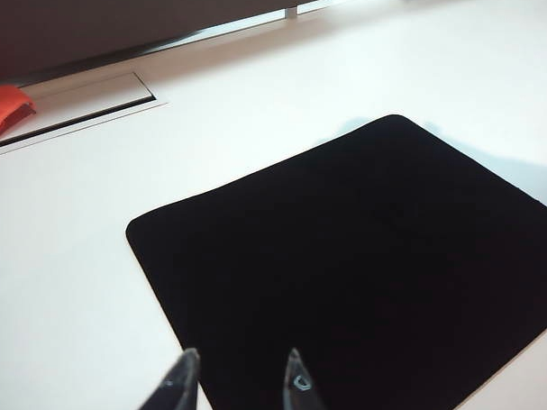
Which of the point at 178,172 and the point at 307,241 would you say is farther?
the point at 178,172

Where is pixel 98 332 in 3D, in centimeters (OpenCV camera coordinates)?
(-13.8, 10.1, 32.9)

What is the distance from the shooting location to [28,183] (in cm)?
45.9

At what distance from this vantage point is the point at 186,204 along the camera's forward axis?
0.42m

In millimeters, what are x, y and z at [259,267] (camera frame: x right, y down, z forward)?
(-13, 56, 365)

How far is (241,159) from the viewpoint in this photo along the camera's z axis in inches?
18.91

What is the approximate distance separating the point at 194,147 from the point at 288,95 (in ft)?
0.55

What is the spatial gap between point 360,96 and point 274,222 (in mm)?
268

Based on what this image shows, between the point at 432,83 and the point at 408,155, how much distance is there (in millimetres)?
186

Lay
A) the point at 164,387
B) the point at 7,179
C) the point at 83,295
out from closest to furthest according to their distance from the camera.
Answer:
the point at 164,387 → the point at 83,295 → the point at 7,179

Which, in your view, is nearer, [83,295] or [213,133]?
[83,295]

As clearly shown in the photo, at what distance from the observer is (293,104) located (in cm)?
56.3

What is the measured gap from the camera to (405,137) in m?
0.50

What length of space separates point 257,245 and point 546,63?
1.864 feet

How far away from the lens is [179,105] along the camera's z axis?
56.8 centimetres

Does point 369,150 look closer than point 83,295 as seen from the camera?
No

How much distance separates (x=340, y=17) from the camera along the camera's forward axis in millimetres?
778

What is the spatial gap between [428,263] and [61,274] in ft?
1.07

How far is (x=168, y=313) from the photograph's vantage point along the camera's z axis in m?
0.34

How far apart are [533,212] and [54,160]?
524 mm

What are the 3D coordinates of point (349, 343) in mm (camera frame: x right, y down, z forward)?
(58, 106, 312)

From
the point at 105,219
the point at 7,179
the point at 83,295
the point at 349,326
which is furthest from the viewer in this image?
the point at 7,179

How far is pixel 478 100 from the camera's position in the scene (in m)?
0.56
